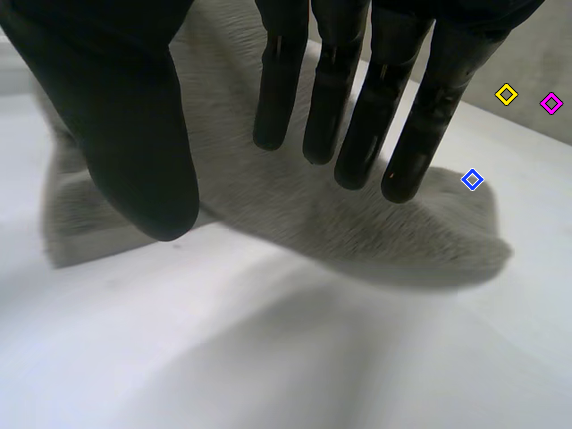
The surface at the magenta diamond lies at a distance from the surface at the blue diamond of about 0.340 meters.
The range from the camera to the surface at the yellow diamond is 0.646 meters.
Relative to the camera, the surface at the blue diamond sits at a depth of 0.411 meters.
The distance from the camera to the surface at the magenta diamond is 0.602 meters.
